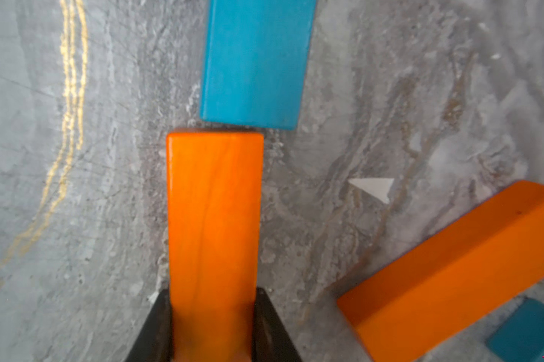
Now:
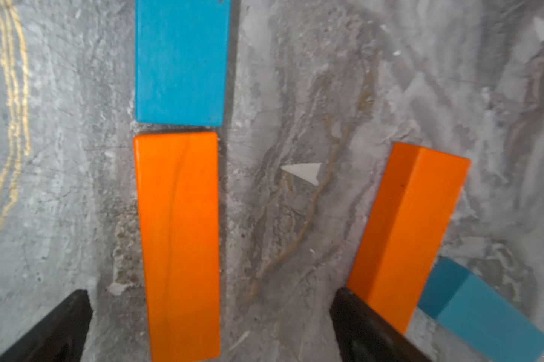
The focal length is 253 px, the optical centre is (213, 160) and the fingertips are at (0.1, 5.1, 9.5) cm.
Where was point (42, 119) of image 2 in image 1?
[97, 111]
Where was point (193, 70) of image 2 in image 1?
[269, 64]
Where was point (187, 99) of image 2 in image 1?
[260, 97]
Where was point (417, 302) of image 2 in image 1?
[488, 345]
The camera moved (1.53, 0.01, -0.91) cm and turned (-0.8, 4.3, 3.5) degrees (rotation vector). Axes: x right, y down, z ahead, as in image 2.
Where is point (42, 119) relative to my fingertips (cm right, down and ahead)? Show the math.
Match in image 1: (97, 111)
Lens distortion: small
With the camera's turn undone = (97, 111) rotated by (0.8, -4.3, -3.5) degrees = (70, 113)
Parallax in x = 70 − 42 = 28 px
Pixels from centre = 70 − 213 = -143 px
Depth = (focal length × move right − pixels from centre × move ahead) ÷ parallax = (253 × 1.53 − (-143) × (-0.91)) ÷ 28 = (387.09 − 130.13) ÷ 28 = 256.96 ÷ 28 = 9.2 cm
Right of the camera = (x − centre x) × depth ÷ focal length = (42 − 213) × 9.2 ÷ 253 = -6.2 cm
Down from the camera = (y − centre y) × depth ÷ focal length = (119 − 160) × 9.2 ÷ 253 = -1.5 cm
From the fingertips = (right, down, depth) − fingertips = (-6.2, -1.5, 9.2) − (0.1, 5.1, 9.5) = (-6.3, -6.6, -0.3) cm
Would the fingertips close on that exact spot? no
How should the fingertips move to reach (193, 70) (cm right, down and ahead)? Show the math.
Match in image 1: (269, 64)
Lens distortion: small
With the camera's turn undone = (269, 64) rotated by (0.8, -4.3, -3.5) degrees = (244, 59)
Parallax in x = 244 − 193 = 51 px
Pixels from centre = 244 − 213 = 31 px
Depth = (focal length × move right − pixels from centre × move ahead) ÷ parallax = (253 × 1.53 − 31 × (-0.91)) ÷ 51 = (387.09 − (-28.21)) ÷ 51 = 415.3 ÷ 51 = 8.1 cm
Right of the camera ≈ -0.7 cm
Down from the camera ≈ -2.7 cm
From the fingertips = (right, down, depth) − fingertips = (-0.7, -2.7, 8.1) − (0.1, 5.1, 9.5) = (-0.8, -7.8, -1.4) cm
Would the fingertips close on that exact spot? no
